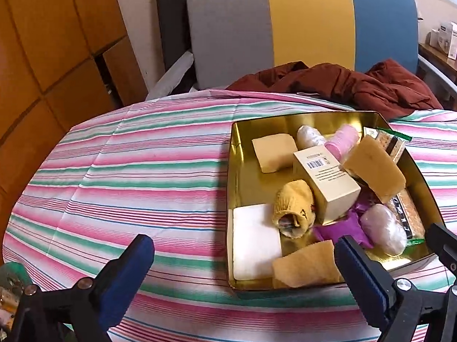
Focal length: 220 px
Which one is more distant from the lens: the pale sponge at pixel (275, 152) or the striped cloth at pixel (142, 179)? the striped cloth
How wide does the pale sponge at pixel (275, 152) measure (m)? approx. 0.067 metres
